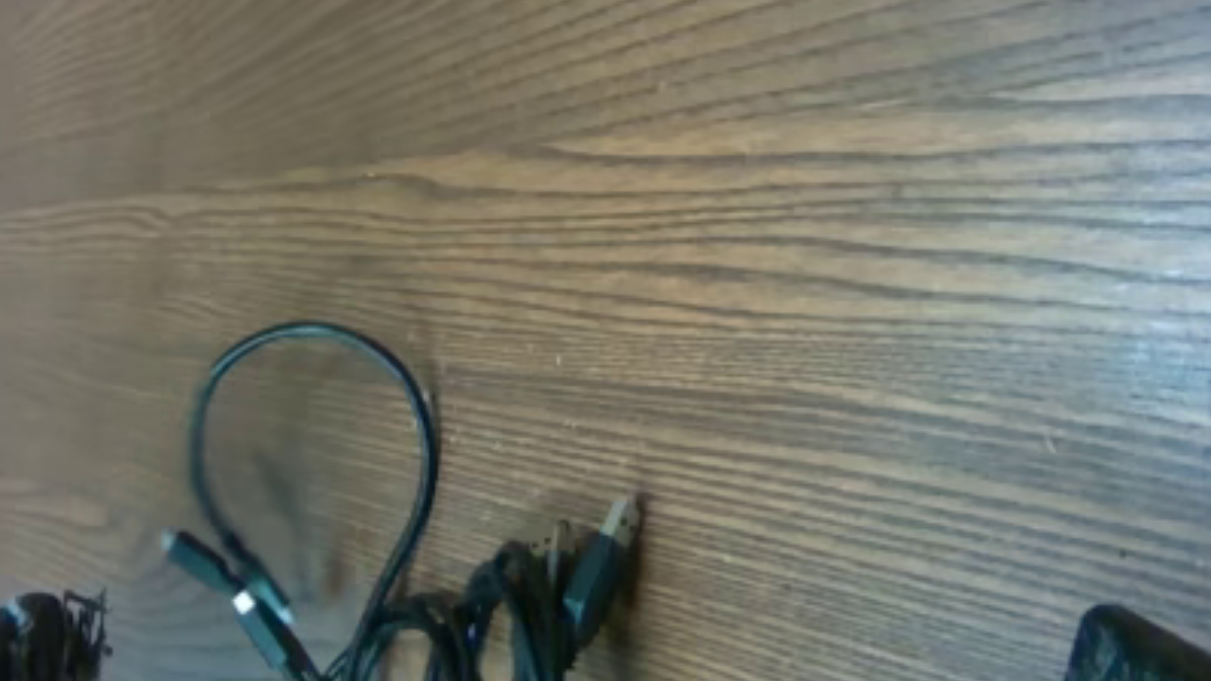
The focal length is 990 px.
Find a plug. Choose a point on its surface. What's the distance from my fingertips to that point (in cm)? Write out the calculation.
Where the fingertips would meet: at (588, 653), depth ≈ 9.5 cm
Plug: at (603, 563), depth ≈ 27.9 cm
Ahead = object depth - fingertip depth = 27.9 - 9.5 = 18.4 cm
Right of the fingertips ≈ 0.4 cm
Down from the fingertips ≈ 4.2 cm
Straight-line distance = sqrt(ahead^2 + right^2 + down^2) = sqrt(18.4^2 + 0.4^2 + 4.2^2) = 18.9 cm
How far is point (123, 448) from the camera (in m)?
0.504
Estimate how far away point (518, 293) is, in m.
0.320
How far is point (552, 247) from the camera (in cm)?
31.1
